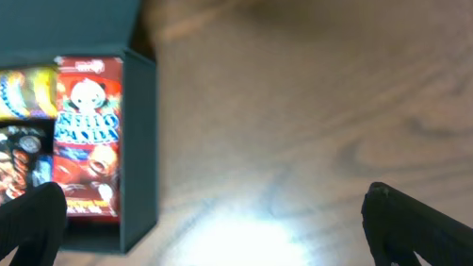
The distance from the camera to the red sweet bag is 28.0 centimetres.
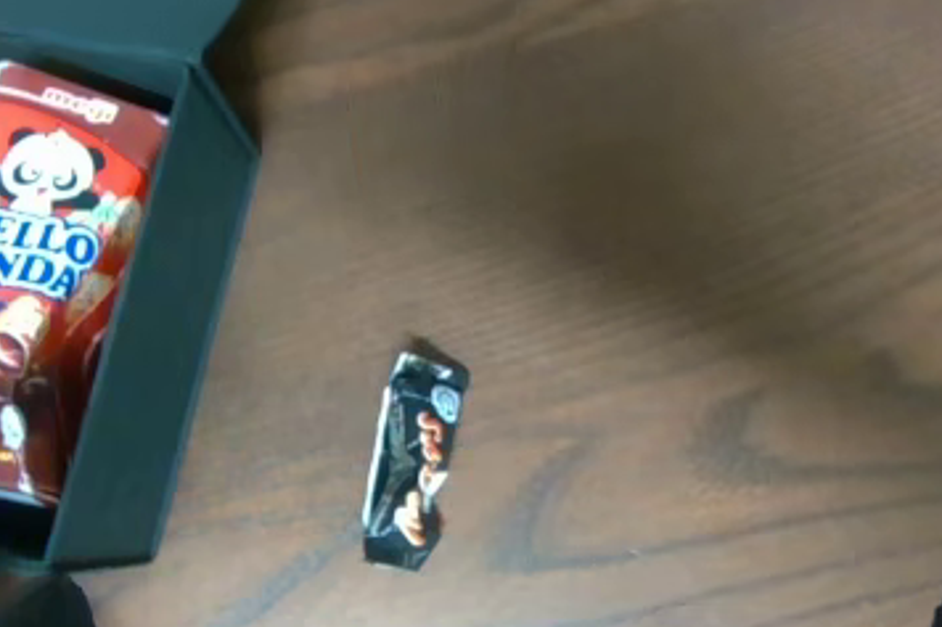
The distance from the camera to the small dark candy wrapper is 34.5 centimetres.
